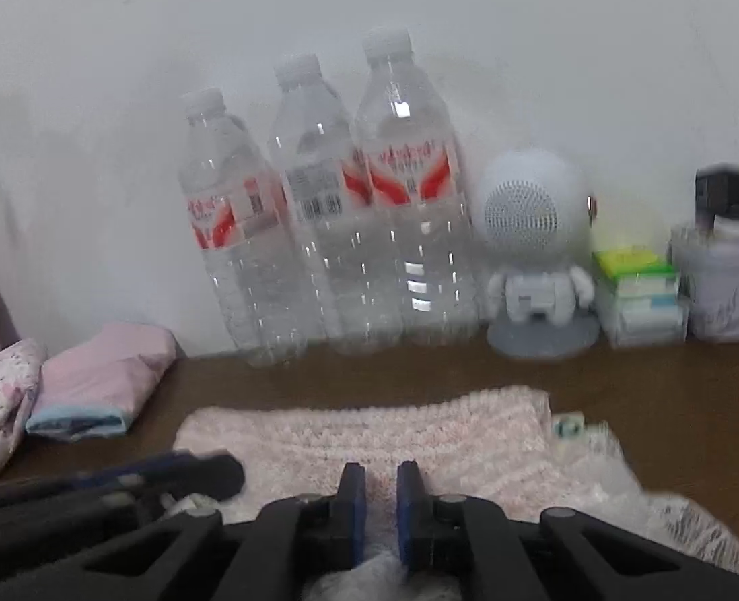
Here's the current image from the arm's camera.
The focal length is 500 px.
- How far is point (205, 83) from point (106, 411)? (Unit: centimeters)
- I'd say 26.4 centimeters.
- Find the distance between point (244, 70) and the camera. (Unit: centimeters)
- Roughly 34.7 centimeters from the viewpoint.
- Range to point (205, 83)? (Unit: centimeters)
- I'd estimate 35.8 centimeters.
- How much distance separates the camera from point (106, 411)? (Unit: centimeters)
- Point (106, 411) sits about 33.6 centimeters away.
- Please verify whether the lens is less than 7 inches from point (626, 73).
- no
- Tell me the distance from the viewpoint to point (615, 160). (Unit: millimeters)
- It's 312 millimeters away.
